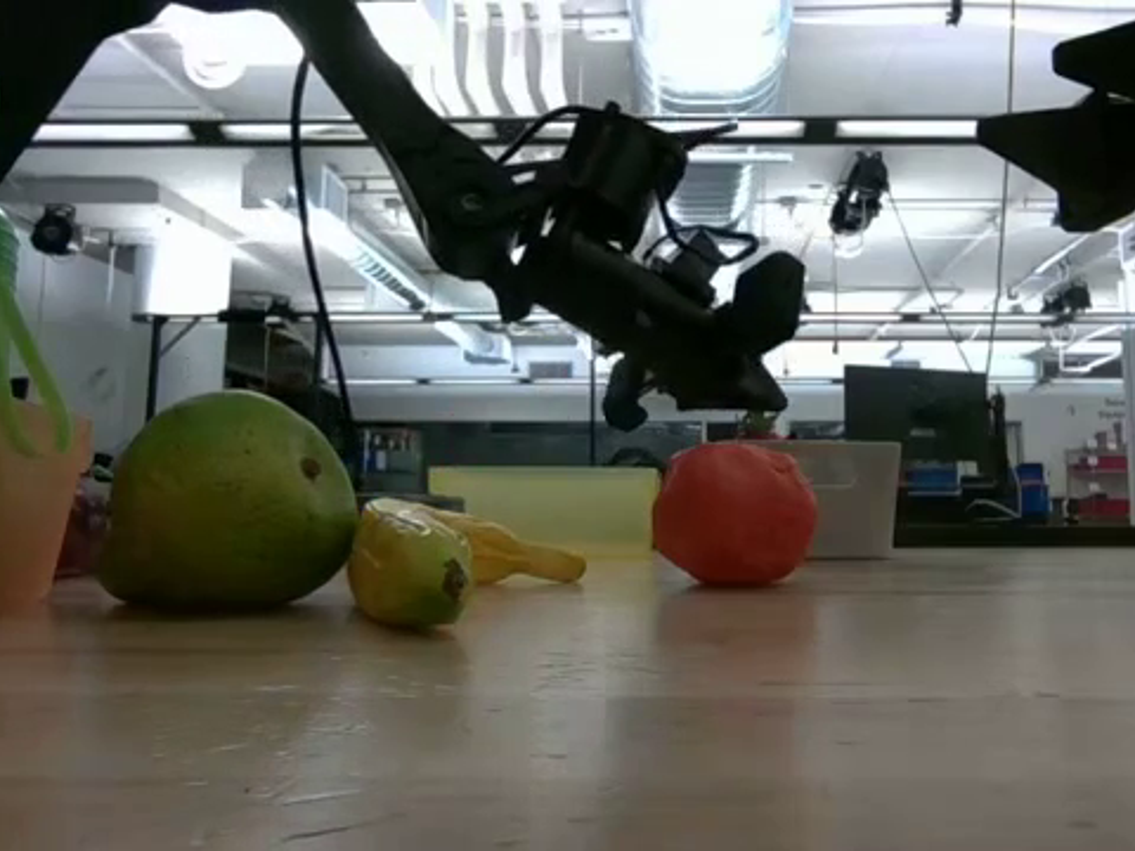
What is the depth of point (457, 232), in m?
0.445
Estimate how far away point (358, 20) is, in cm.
44.9
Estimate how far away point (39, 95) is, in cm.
42.2
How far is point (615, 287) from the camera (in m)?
0.471
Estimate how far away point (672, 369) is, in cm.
50.7
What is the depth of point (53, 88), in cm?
42.9
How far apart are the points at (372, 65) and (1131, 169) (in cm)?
41.9
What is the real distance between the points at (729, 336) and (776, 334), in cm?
3.2
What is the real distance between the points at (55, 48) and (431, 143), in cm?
20.0
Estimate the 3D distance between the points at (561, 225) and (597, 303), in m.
0.052
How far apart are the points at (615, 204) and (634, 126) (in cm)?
5.3
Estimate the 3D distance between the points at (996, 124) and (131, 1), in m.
0.483
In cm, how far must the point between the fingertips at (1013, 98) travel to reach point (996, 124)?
3.2
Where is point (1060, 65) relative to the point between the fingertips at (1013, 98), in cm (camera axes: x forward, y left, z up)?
-3.4, -0.3, -0.2
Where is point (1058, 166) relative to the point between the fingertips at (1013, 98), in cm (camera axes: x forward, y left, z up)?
3.6, -3.7, -1.7
